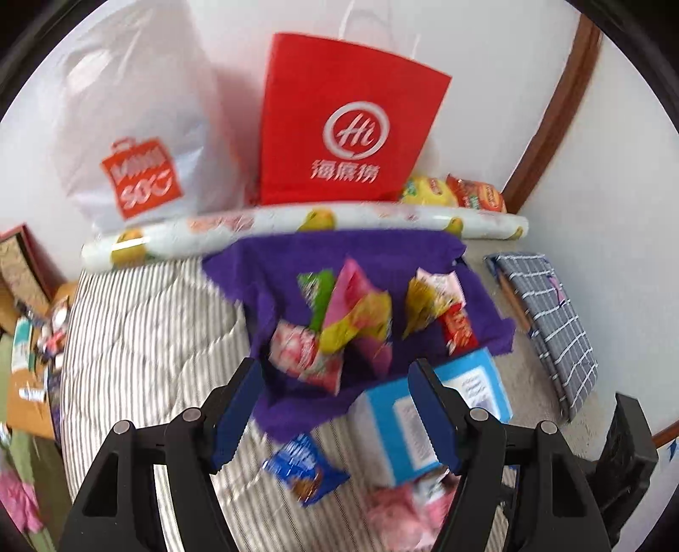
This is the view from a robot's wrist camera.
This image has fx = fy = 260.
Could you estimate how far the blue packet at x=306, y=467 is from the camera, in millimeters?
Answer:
~189 millimeters
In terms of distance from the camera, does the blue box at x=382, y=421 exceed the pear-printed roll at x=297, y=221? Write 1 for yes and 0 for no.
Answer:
0
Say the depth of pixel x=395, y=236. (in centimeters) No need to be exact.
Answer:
~37 centimeters
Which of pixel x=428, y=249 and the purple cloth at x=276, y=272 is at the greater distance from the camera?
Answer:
Pixel x=428, y=249
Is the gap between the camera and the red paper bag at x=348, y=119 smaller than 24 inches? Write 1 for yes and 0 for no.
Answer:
1
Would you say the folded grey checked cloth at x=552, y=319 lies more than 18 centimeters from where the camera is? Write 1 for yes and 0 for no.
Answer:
1
